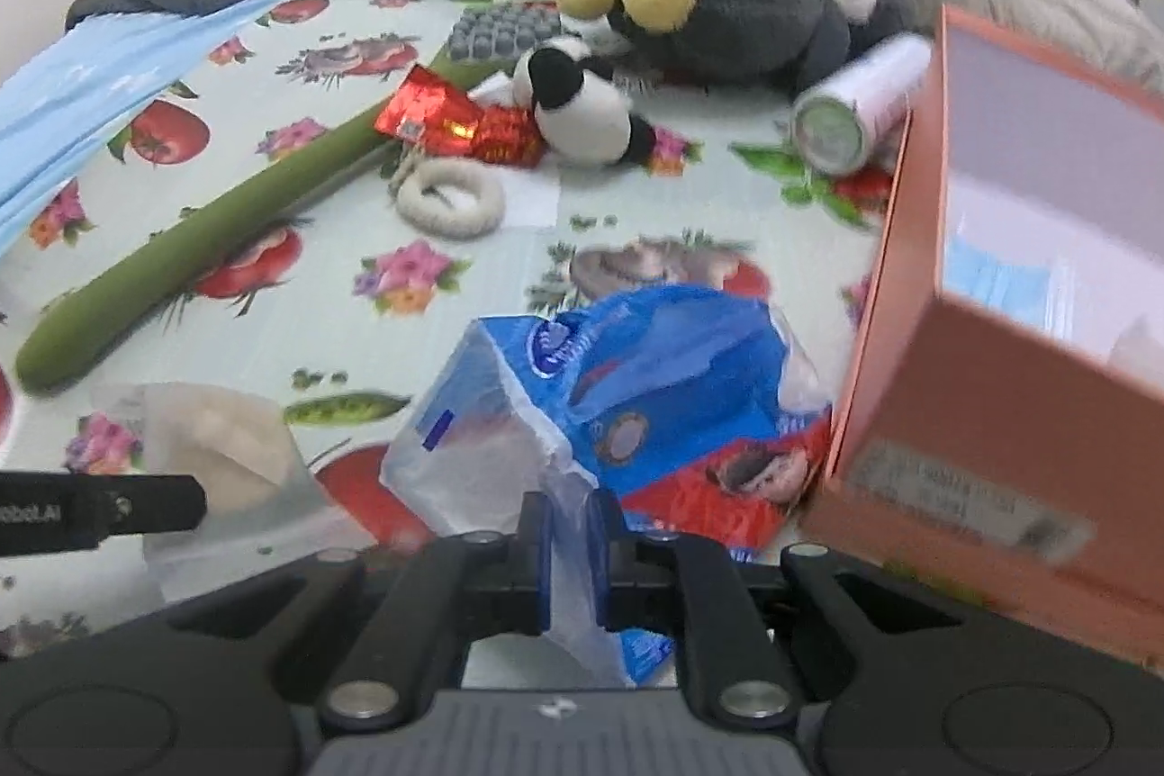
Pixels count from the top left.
The little panda toy @ (x=587, y=121) is the destination. Which way should the orange box @ (x=992, y=450) be pushed: left or right?
left
Assess: is the little panda toy @ (x=587, y=121) narrow enough for a finger spread of 10 cm?
yep
depth check: moving the orange box @ (x=992, y=450) to the little panda toy @ (x=587, y=121), does it go closer to the camera or farther from it?
farther
is the orange box @ (x=992, y=450) down or up from the little panda toy @ (x=587, y=121) in the photo? one word answer
down
